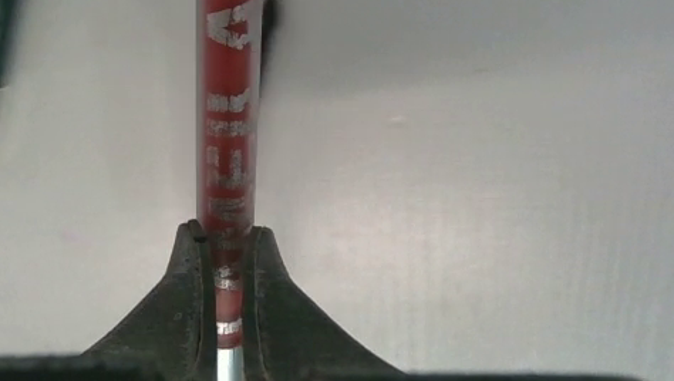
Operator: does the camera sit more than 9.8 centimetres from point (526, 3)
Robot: yes
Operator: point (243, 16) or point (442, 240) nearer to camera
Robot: Point (243, 16).
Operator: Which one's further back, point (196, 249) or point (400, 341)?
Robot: Looks like point (400, 341).
